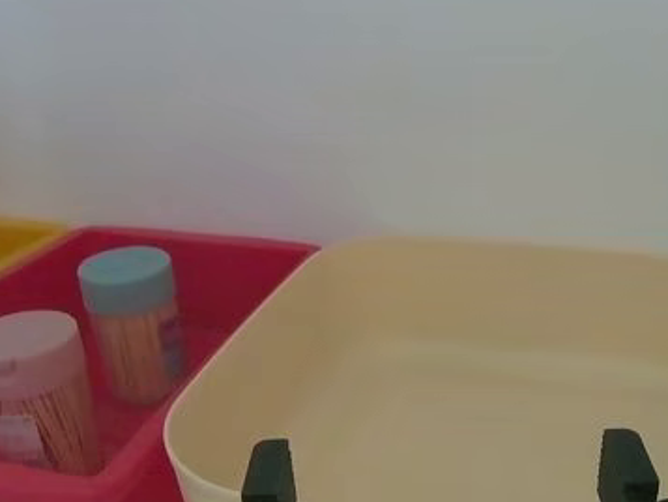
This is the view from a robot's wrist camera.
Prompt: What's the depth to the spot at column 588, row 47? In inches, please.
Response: 15.7in

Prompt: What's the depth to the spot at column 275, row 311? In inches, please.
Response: 15.5in

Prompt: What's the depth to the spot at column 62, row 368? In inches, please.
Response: 13.6in

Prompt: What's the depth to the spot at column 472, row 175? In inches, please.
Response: 17.5in

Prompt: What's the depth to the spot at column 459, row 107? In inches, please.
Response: 17.0in

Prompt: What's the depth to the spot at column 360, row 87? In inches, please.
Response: 17.6in

